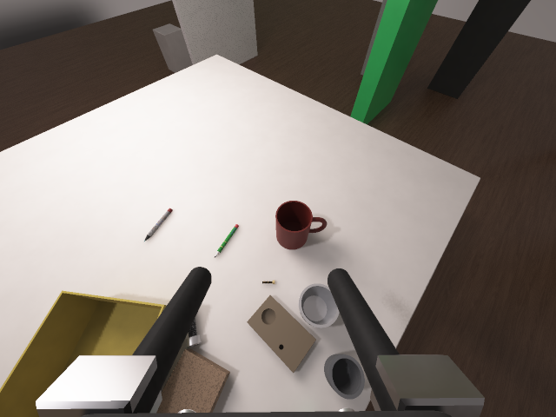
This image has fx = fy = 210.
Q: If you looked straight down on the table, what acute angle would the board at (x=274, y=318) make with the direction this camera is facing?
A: approx. 47 deg
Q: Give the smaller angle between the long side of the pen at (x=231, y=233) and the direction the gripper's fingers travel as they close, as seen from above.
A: approx. 62 deg
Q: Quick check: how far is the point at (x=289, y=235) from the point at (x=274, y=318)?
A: approx. 6 in
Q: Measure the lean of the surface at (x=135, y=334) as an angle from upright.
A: approx. 90 deg
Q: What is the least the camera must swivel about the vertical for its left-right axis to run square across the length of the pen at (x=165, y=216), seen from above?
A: approx. 25 deg
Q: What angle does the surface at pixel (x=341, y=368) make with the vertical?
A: approx. 90 deg
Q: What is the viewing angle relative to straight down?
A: approx. 32 deg
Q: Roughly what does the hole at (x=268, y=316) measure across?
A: approx. 1 in
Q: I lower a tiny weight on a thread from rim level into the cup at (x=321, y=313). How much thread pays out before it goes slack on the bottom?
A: approx. 2 in
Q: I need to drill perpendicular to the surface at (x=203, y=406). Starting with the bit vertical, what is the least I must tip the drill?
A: approx. 0 deg
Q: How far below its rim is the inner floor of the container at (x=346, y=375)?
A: approx. 2 in
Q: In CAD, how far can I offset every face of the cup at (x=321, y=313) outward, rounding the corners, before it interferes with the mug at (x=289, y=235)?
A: approx. 4 in
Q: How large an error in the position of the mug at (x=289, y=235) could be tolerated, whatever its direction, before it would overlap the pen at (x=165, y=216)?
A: approx. 11 in
